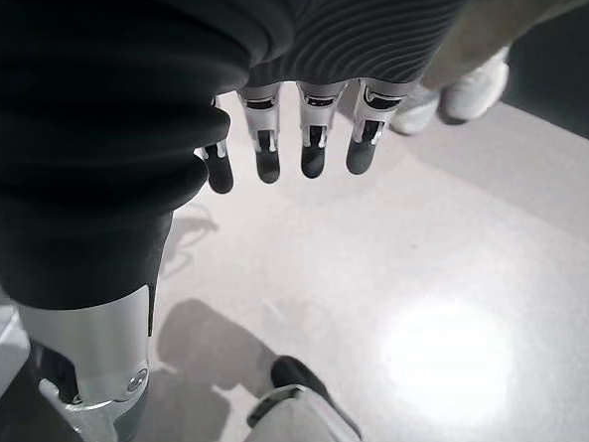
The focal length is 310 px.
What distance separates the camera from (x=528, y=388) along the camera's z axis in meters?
0.48

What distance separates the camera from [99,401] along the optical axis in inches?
2.46

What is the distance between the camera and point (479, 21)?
0.35m

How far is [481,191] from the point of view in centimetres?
54.9

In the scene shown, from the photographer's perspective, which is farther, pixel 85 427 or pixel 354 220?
pixel 354 220

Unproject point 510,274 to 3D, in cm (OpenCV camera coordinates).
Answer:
(35.7, 8.9, 51.5)

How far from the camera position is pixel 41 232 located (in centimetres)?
4.2

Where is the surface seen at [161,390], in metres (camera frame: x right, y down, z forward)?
(-0.240, 0.307, 0.558)

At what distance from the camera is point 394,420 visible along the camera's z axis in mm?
497

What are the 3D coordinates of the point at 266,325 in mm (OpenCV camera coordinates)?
(-50, 189, 558)

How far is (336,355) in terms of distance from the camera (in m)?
0.53

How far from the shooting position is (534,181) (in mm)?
539

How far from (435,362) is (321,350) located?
0.19 metres

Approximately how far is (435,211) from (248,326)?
39.6cm

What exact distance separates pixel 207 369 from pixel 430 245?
45.6 cm

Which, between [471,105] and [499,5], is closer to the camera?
[499,5]

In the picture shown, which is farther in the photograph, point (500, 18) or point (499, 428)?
point (499, 428)

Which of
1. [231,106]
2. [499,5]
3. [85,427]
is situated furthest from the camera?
[231,106]

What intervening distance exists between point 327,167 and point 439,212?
22.0cm

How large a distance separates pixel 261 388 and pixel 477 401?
0.35m

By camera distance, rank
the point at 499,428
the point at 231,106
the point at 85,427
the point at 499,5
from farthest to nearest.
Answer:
the point at 231,106 > the point at 499,428 > the point at 499,5 > the point at 85,427

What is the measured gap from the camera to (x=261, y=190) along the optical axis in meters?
0.61

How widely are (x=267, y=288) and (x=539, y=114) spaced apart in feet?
1.93
